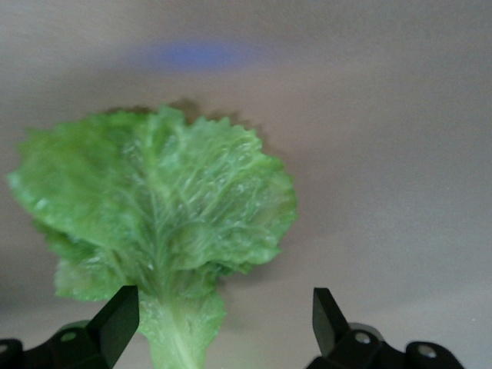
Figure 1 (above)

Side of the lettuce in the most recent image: left.
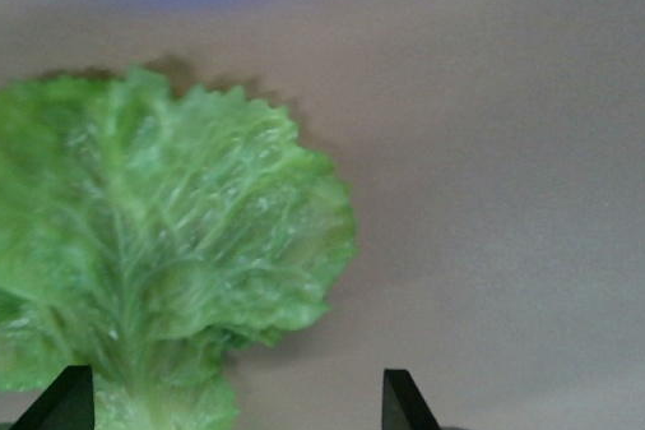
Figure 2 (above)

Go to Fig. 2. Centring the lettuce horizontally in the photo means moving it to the right.
